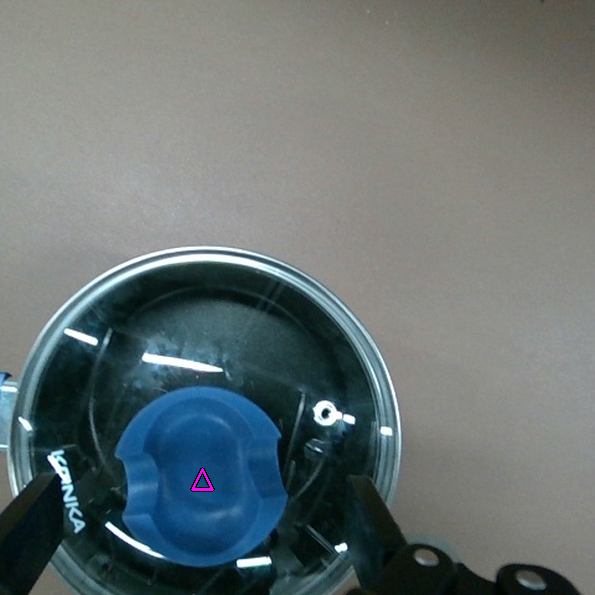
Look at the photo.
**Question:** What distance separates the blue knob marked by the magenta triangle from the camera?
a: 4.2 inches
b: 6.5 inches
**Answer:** b

